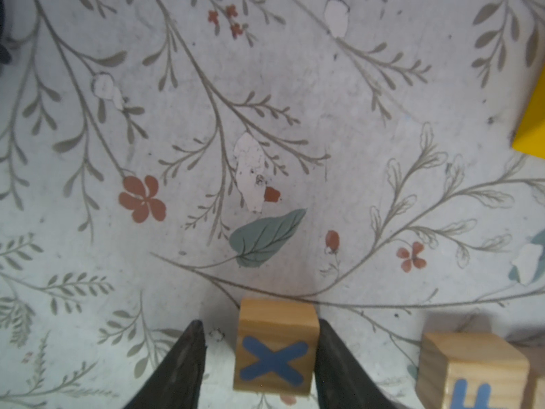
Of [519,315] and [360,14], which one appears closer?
[360,14]

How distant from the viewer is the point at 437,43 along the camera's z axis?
0.272ft

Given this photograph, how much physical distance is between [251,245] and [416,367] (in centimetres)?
9.0

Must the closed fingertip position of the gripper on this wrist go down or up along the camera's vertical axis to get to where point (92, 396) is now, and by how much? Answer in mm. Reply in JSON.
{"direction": "down", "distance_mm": 33}

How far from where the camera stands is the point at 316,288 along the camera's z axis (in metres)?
0.10

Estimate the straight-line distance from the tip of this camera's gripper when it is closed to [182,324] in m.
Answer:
0.03

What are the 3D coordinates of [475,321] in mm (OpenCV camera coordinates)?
(86, 47, 103)

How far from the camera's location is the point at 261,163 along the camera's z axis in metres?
0.09

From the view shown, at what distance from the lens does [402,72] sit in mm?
84

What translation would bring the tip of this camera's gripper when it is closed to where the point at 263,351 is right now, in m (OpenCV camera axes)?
(0.002, 0.000, -0.010)

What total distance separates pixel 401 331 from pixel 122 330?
0.396 feet

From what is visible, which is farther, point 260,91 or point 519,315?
point 519,315

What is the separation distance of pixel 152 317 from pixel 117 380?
0.114 feet

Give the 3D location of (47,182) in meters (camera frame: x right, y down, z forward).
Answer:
(-0.088, -0.008, 0.085)

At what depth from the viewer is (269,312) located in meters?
0.09

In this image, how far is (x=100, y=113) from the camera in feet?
0.27

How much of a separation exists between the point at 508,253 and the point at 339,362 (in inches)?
3.29

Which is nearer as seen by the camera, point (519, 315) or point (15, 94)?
point (15, 94)

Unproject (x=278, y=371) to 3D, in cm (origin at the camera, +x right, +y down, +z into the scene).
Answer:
(0.2, 5.8, 8.6)

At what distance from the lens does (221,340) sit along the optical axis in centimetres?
10.0

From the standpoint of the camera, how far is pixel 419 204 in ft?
0.30

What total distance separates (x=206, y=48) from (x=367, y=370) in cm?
14.0

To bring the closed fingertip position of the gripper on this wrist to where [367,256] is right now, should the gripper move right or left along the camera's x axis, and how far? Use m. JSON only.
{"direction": "right", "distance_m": 0.044}

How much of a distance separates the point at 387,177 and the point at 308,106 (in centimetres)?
3.9

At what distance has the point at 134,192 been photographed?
0.09m
